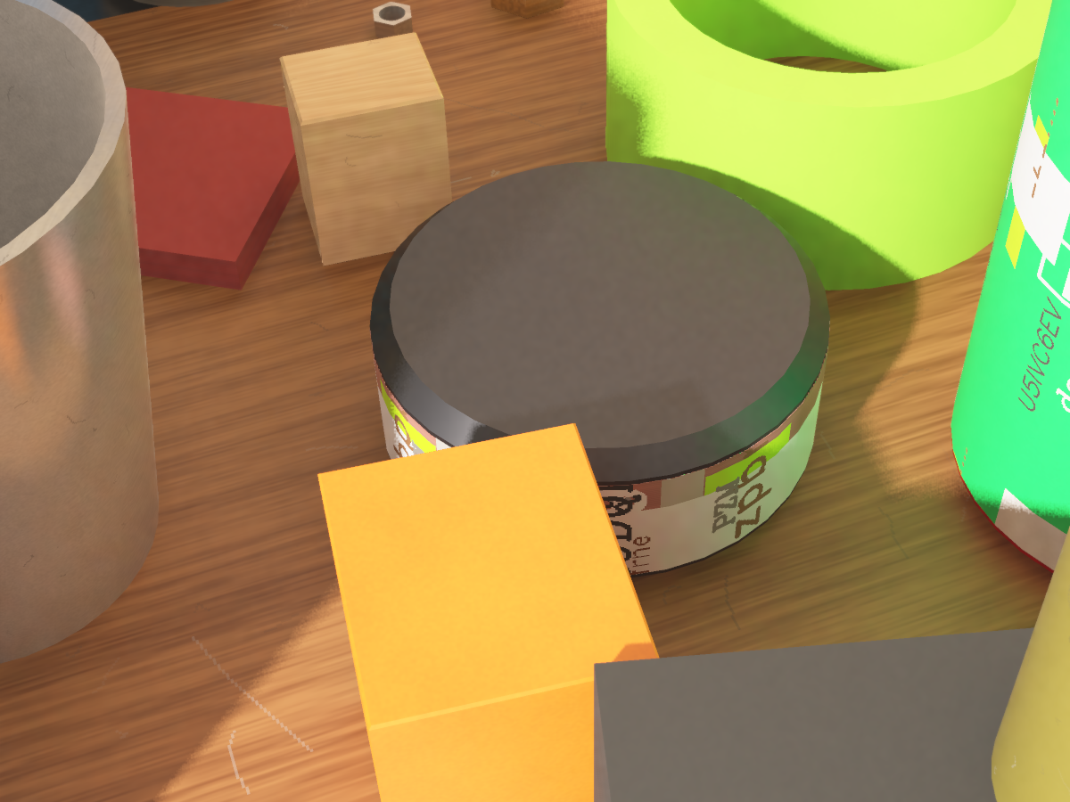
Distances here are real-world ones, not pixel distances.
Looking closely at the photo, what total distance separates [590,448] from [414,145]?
9.9 centimetres

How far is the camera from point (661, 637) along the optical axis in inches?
11.07

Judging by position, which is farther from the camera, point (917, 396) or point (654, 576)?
point (917, 396)

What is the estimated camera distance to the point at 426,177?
1.119 feet

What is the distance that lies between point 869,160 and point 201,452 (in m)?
0.145

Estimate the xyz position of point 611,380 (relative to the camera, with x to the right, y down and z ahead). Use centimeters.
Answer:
(1.3, -0.4, 27.6)

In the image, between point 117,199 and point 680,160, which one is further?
point 680,160

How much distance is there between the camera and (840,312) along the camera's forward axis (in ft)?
1.105

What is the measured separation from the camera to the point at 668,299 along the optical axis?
0.290 metres

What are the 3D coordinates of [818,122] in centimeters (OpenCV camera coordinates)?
(5.5, -5.4, 31.0)

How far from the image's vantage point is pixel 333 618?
28.6 cm

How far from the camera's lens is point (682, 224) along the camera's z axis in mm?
304

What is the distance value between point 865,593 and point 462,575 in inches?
3.90

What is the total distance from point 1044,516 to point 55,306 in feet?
0.553

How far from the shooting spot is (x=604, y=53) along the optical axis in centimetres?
40.4

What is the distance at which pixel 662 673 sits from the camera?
0.199 metres

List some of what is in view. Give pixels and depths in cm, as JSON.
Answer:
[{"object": "nut", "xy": [392, 20], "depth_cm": 41.6}]

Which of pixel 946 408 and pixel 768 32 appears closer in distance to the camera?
pixel 946 408
